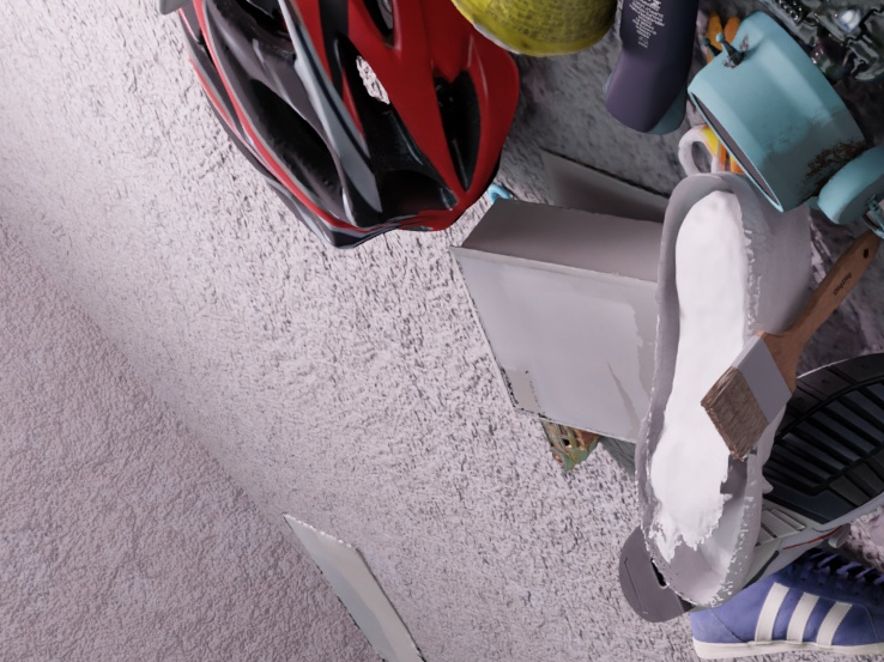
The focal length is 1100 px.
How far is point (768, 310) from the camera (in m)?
0.570
